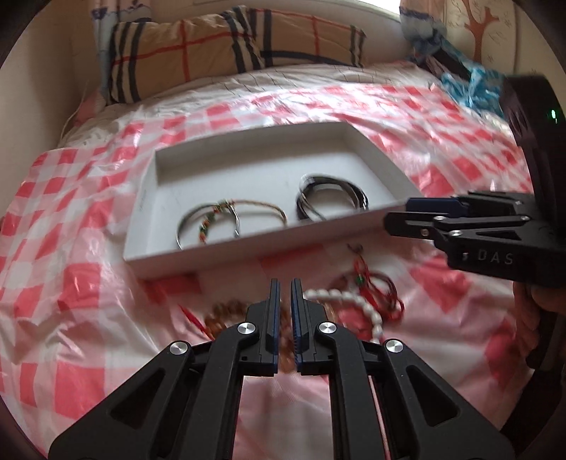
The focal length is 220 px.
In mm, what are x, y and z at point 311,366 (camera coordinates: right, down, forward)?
(10, 45, 62)

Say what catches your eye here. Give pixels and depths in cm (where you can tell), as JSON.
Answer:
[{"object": "braided cord bracelet", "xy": [262, 205]}, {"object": "plaid pillow", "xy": [230, 46], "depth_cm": 59.8}, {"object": "brown bead bracelet", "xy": [226, 308]}, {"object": "white tray", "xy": [230, 255], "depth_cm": 17.1}, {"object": "black bracelet", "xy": [357, 193]}, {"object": "silver bangle", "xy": [184, 226]}]

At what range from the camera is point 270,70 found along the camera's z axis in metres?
0.661

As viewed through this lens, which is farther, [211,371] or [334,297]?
[334,297]

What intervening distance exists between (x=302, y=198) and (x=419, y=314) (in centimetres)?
15.2

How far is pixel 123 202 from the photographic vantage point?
0.222 metres

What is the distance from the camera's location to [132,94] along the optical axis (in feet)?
1.867

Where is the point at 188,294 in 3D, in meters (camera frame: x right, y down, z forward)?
(-0.076, 0.052, 0.163)

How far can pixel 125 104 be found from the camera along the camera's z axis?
0.585 m

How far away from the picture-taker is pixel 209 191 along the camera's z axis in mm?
243

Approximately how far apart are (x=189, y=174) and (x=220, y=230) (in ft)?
0.381

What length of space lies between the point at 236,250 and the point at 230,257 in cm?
1.1

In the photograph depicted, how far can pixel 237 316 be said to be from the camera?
150 millimetres

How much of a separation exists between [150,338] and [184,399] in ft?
0.397

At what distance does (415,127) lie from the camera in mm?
322

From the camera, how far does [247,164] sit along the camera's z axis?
0.905 ft

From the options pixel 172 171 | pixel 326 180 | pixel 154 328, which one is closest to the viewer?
pixel 154 328

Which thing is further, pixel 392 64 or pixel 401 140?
pixel 392 64
